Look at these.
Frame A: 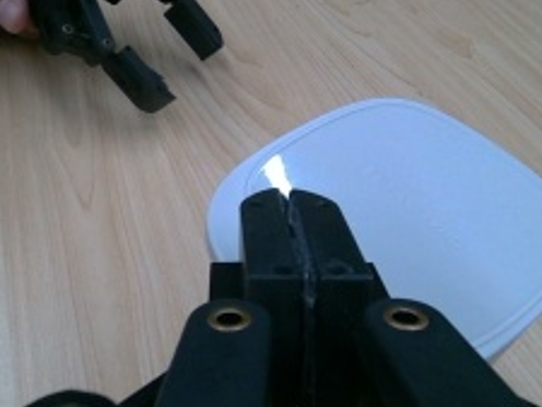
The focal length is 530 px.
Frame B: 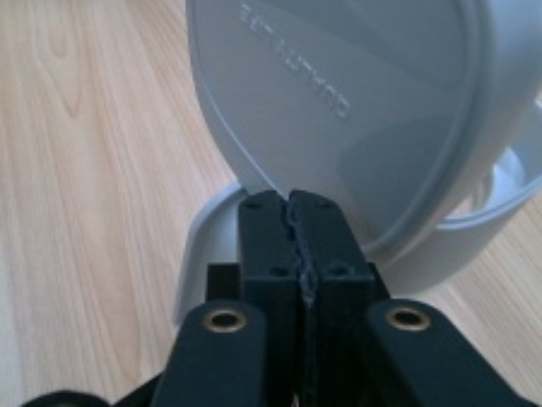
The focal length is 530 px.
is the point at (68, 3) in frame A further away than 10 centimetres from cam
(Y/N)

Y

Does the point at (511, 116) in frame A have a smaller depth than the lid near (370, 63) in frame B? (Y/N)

N

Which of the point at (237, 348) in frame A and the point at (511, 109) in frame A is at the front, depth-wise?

The point at (237, 348) in frame A

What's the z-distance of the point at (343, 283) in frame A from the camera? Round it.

8 centimetres

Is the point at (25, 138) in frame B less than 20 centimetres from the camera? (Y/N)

N

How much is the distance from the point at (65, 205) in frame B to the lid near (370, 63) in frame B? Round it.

19 centimetres

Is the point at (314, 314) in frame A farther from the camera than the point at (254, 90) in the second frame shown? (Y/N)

N

